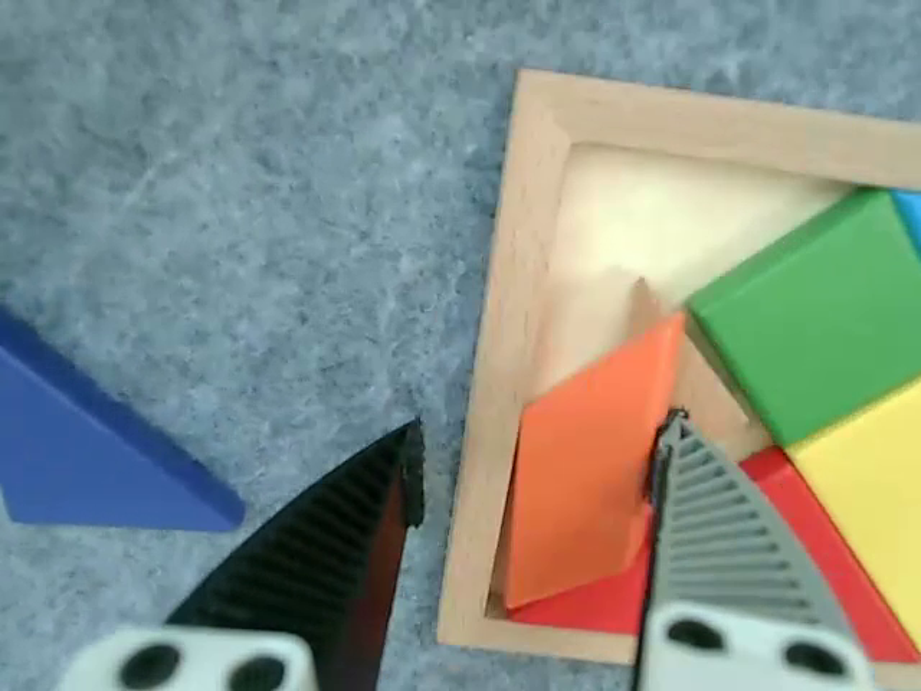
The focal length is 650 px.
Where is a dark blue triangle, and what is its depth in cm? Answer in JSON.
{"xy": [87, 454], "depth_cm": 12.4}
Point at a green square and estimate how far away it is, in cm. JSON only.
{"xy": [820, 324], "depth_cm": 11.4}
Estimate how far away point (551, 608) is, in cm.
14.2
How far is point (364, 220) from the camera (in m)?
0.118
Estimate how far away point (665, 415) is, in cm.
12.5
